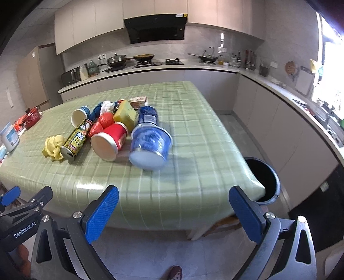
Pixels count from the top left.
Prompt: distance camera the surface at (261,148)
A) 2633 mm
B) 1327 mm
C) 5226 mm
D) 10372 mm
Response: B

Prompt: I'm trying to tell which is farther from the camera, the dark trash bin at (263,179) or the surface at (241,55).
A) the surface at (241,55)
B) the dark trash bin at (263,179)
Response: A

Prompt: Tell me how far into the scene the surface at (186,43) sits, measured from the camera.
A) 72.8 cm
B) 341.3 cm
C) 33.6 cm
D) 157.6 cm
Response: D

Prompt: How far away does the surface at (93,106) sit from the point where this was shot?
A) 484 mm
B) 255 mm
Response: A

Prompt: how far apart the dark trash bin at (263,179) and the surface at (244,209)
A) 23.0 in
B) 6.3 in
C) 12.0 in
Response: A

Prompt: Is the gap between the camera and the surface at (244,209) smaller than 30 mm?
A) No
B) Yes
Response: A

